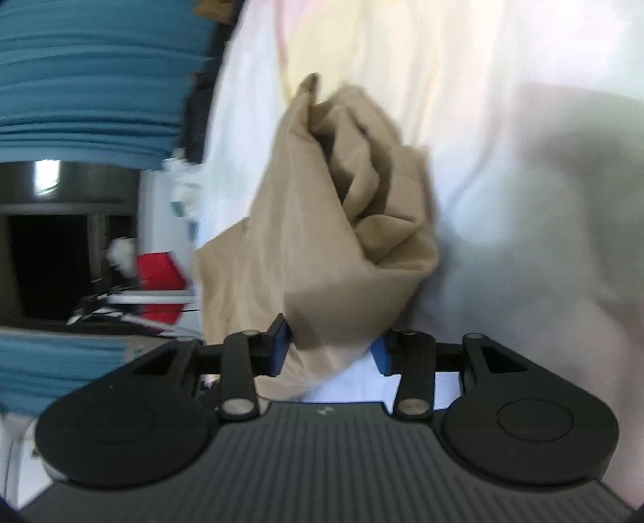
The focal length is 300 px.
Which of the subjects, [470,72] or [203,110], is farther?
[203,110]

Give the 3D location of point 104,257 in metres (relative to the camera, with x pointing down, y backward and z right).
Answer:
(0.036, -1.750, -1.637)

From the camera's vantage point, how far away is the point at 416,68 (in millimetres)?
140

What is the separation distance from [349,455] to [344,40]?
246mm

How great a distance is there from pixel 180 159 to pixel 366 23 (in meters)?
1.153

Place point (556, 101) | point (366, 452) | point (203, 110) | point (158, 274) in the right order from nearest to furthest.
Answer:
point (366, 452) < point (556, 101) < point (203, 110) < point (158, 274)

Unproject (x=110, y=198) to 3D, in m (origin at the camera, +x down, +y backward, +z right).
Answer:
(-0.302, -1.348, -1.221)

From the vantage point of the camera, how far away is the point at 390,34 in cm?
15.0

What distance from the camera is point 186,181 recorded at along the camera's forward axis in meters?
1.049

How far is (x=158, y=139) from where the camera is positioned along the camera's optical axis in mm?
1220

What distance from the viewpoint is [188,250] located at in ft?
5.143

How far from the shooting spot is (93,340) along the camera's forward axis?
1.424 metres

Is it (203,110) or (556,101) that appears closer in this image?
(556,101)

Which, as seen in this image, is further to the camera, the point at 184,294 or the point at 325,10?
the point at 184,294

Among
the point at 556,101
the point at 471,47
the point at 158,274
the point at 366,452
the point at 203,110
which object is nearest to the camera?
the point at 366,452

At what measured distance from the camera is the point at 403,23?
5.49 inches

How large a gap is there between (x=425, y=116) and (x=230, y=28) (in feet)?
5.089

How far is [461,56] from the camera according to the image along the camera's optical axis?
0.381ft

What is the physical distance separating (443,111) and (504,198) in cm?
5.7

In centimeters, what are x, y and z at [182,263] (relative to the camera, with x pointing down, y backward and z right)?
(6.2, -157.3, -82.5)

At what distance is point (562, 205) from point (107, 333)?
220.7 cm

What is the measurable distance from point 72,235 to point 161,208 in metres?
0.677

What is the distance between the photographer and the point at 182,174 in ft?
3.505
